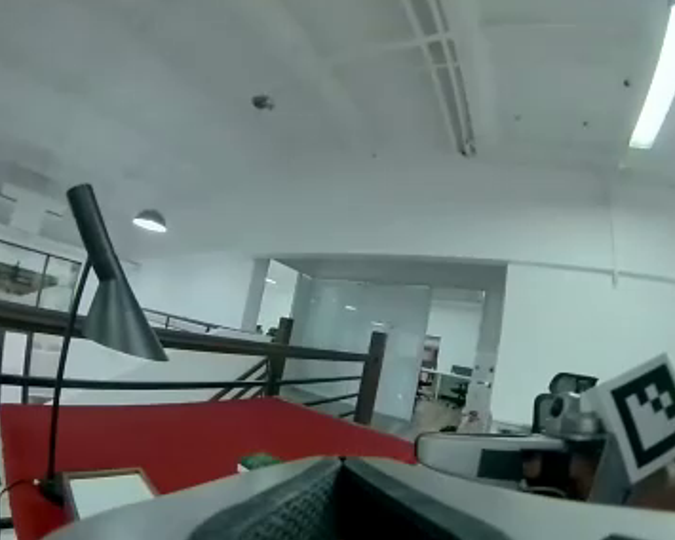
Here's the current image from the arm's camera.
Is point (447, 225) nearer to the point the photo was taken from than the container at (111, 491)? nope
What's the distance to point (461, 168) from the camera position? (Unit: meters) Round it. About 3.21 meters.
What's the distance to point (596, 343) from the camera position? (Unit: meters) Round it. 2.09 meters, roughly.
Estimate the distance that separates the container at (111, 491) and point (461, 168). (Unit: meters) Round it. Estimated: 3.76 meters.
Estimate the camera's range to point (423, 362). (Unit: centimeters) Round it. Maybe 455 centimeters.
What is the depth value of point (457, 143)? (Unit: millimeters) The camera is 3099 millimeters from point (457, 143).
